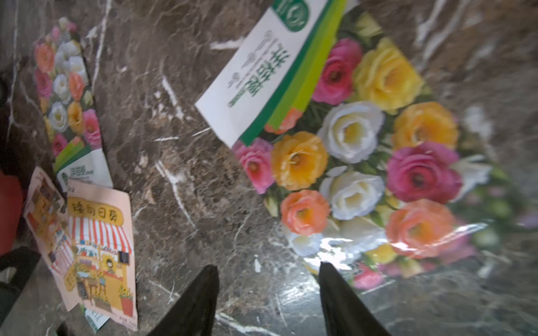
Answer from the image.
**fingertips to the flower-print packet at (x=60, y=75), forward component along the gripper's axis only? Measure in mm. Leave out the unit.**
174

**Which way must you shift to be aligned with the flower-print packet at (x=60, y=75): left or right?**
left

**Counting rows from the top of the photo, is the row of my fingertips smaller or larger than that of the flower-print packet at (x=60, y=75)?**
larger

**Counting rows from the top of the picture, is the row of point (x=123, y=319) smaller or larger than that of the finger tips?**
larger

